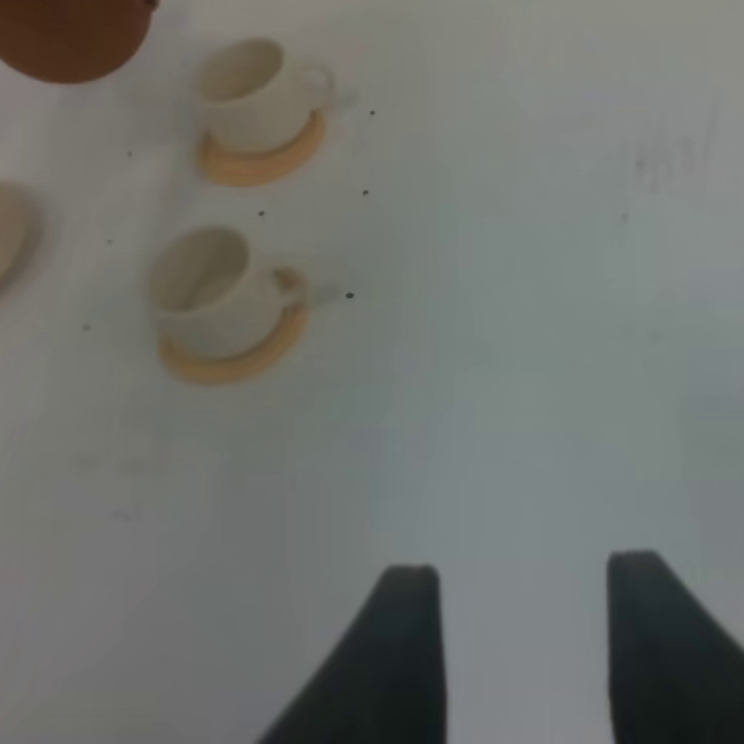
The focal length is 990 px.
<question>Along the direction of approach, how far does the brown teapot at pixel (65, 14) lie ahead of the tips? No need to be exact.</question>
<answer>about 0.39 meters</answer>
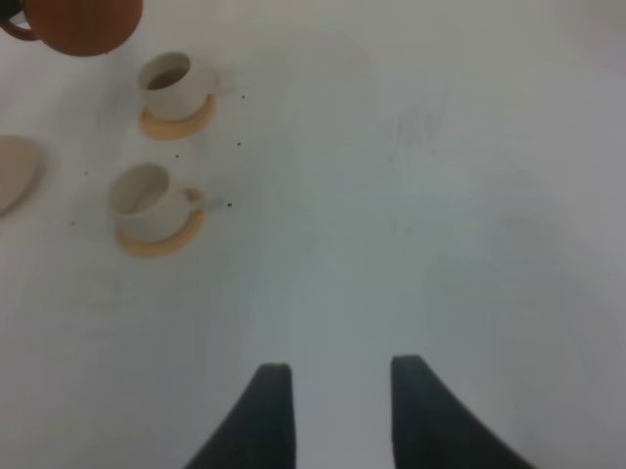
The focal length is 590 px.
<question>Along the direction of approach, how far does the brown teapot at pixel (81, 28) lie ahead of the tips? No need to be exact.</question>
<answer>about 0.38 meters</answer>
